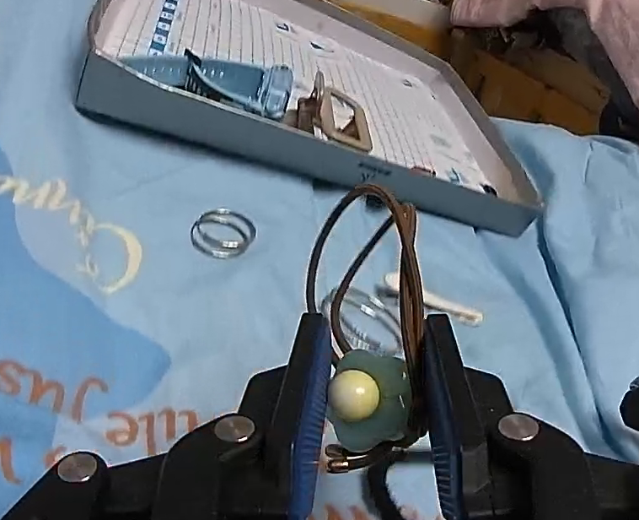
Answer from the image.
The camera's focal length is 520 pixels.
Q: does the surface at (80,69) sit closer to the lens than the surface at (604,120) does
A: yes
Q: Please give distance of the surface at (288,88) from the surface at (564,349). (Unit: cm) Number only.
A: 21.9
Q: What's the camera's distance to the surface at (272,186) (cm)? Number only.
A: 30.3
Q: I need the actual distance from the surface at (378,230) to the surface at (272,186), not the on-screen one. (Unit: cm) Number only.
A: 6.8
